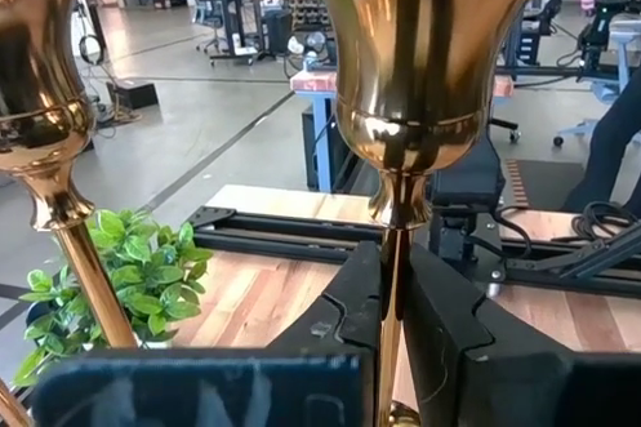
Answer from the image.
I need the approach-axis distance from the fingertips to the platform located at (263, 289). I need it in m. The platform located at (263, 289) is 0.346 meters ahead.
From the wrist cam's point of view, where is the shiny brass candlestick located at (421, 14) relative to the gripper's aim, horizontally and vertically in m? Slide 0.001 meters right and 0.060 meters up.
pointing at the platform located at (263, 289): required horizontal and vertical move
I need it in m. Roughly 0.118 meters left and 0.223 meters down.
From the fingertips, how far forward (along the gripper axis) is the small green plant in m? Around 0.221 meters forward.
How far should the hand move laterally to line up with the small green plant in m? It's 0.179 meters left.
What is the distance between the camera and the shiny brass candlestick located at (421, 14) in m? 0.065 meters or so.
